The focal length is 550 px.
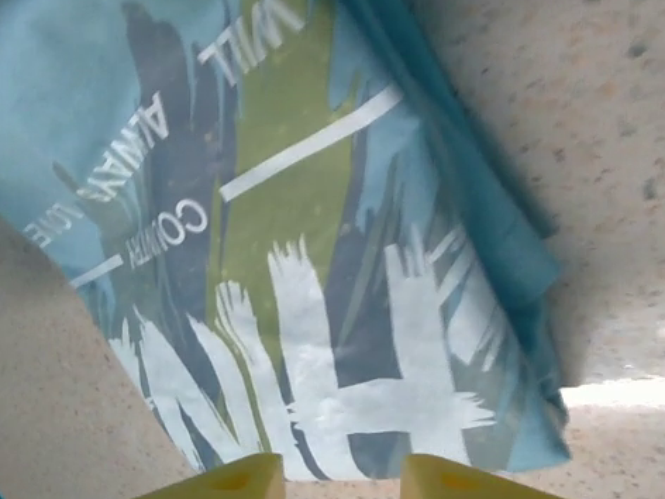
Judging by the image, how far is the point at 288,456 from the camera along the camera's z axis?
0.21m

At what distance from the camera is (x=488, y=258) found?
15.7 centimetres

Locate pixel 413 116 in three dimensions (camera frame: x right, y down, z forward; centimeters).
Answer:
(2.0, -3.3, 13.7)

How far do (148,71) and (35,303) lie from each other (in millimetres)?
264

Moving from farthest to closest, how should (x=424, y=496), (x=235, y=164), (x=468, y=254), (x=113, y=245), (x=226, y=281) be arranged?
(x=113, y=245), (x=226, y=281), (x=235, y=164), (x=468, y=254), (x=424, y=496)

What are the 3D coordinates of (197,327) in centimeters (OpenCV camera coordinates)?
(-5.4, 3.1, 21.9)

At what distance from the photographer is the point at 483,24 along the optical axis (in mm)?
154

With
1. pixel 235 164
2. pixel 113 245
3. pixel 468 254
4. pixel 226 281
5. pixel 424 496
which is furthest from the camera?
pixel 113 245

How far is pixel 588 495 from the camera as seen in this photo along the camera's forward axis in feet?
0.64

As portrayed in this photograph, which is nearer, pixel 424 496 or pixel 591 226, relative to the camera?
pixel 424 496

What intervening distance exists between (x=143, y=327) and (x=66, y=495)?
0.35 meters

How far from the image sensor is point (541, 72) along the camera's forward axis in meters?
0.15

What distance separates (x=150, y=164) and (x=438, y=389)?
0.12 metres

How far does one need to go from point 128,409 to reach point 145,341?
0.421 feet

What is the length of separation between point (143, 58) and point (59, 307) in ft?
0.79

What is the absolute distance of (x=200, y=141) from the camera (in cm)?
17.1

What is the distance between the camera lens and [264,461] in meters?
0.08

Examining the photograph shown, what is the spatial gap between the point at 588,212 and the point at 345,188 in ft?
0.23

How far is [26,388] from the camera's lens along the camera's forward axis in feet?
1.45

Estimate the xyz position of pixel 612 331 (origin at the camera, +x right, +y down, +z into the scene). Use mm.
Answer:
(86, 25, 168)

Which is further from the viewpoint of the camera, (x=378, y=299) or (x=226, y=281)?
(x=226, y=281)

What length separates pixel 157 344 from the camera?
252 millimetres

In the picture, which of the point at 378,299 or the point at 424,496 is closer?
the point at 424,496
